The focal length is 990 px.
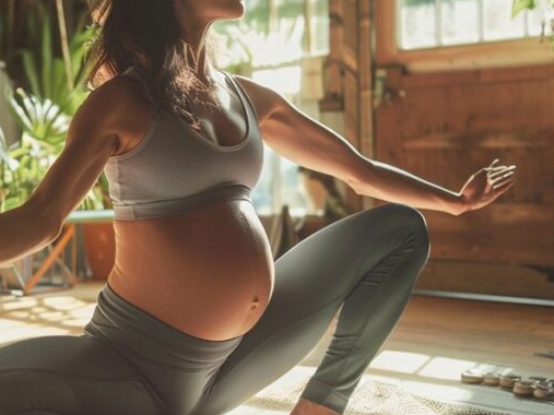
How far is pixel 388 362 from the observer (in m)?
2.96

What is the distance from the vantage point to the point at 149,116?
5.53 ft

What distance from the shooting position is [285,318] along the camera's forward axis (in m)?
1.87

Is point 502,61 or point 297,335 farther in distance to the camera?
point 502,61

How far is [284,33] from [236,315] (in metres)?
3.45

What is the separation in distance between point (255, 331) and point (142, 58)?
1.79 feet

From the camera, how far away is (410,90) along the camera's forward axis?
14.9ft

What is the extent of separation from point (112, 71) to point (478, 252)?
9.32ft

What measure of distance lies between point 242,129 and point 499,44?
2.66 m

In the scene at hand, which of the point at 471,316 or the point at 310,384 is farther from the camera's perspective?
the point at 471,316

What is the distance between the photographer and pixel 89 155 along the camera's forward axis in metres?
1.60

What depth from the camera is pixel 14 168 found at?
4.83 m

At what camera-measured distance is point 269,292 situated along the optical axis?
180 centimetres

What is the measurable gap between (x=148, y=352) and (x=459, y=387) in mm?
1166

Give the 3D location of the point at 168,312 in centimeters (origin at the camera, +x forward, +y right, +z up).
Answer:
(171, -19, -18)

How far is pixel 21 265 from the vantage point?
15.1 ft

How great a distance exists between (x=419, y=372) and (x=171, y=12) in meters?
1.44

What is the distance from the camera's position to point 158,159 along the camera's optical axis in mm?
1682

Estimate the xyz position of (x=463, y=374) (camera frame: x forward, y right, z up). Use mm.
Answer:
(2706, 502, -449)

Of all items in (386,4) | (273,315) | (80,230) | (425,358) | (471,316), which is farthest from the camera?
(80,230)

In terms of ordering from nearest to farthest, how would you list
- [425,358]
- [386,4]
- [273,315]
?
[273,315], [425,358], [386,4]

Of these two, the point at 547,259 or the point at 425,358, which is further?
the point at 547,259

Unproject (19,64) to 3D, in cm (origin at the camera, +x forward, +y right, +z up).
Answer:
(602, -159, 88)
